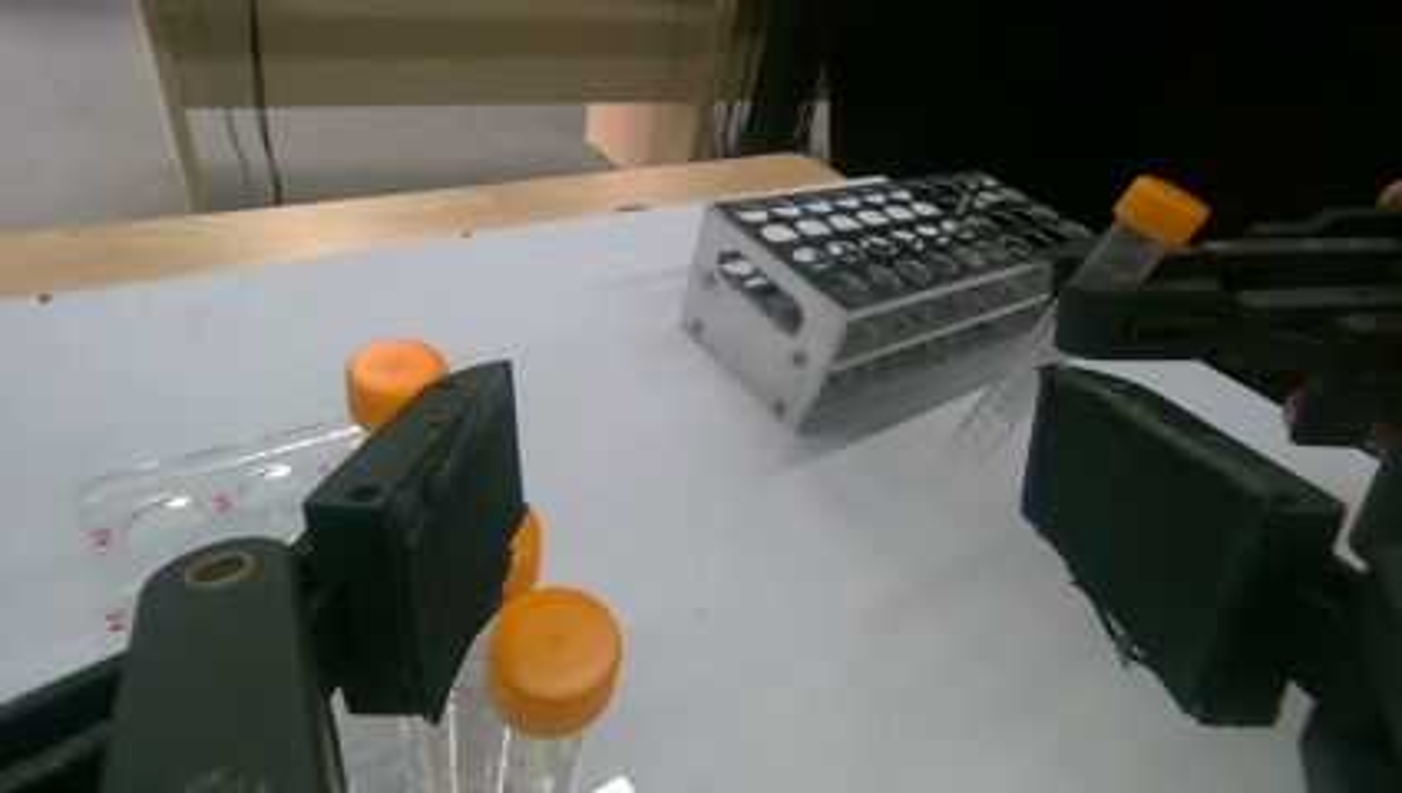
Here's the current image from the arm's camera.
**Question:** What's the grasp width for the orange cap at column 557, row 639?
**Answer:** About 2.0cm.

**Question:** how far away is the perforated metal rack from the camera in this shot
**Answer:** About 32.5cm.

